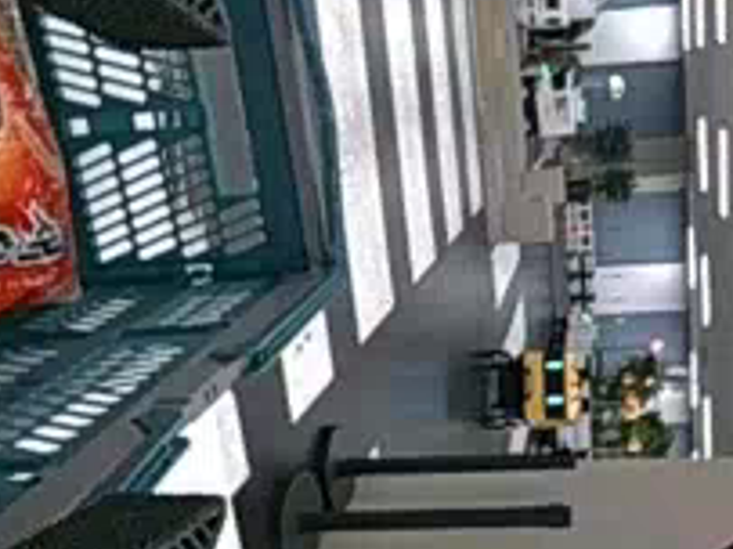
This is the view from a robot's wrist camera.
the spot at [16, 211] distance from viewpoint - 36.9 cm
range to the spot at [48, 254] - 39.4 cm
point-to-point distance the spot at [12, 359]–the spot at [48, 254] - 5.0 cm
nearest to cam (the spot at [27, 120]|the spot at [662, 482]) - the spot at [27, 120]
the spot at [384, 142] vs the spot at [160, 435] nearer - the spot at [160, 435]
the spot at [12, 359] distance from lens - 39.2 cm
